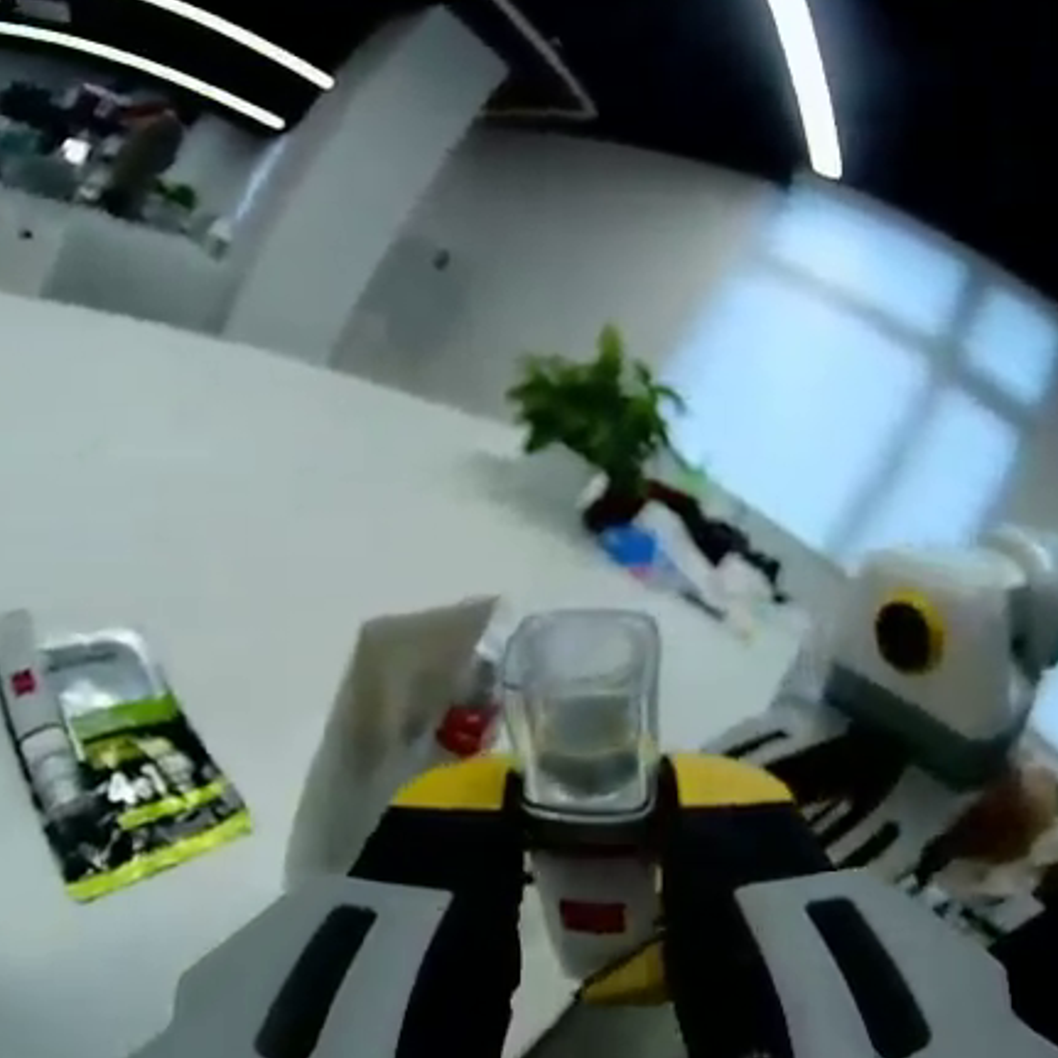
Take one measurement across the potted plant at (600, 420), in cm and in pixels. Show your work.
Physical span ≈ 32.1 cm
Opposite edges: (549, 356), (644, 475)
Span in the image = √((644 - 549)² + (475 - 356)²) = 152 px
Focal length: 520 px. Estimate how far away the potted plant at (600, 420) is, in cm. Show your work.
Distance = focal length × physical span / span in the image = 520 × 32.1 / 152 = 109.8 cm
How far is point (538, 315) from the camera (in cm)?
263.6
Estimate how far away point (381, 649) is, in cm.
12.1
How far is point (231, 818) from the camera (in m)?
0.192
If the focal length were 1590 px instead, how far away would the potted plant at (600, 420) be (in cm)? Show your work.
Distance = focal length × physical span / span in the image = 1590 × 32.1 / 152 = 335.8 cm
